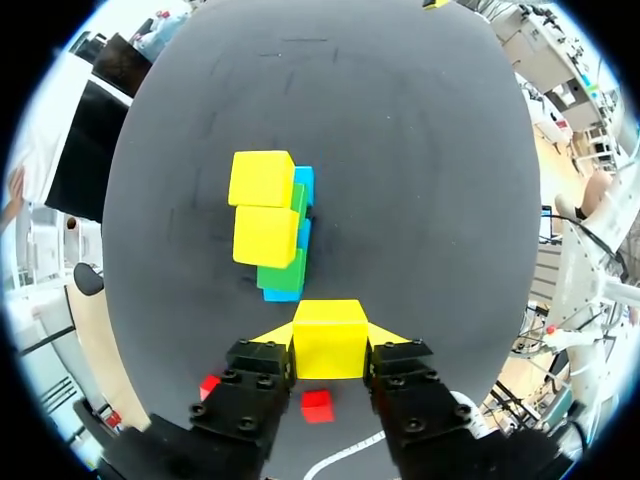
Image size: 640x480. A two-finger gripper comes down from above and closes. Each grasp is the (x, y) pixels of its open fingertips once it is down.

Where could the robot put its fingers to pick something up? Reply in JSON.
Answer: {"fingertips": [[232, 212], [317, 212]]}

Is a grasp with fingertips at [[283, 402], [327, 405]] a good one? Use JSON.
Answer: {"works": false, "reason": "finger_hits_object"}

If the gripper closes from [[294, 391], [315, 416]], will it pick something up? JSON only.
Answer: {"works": true}

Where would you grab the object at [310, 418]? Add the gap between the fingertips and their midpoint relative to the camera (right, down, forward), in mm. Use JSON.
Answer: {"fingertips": [[296, 404], [341, 400]], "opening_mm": 54, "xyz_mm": [-13, 189, 199]}

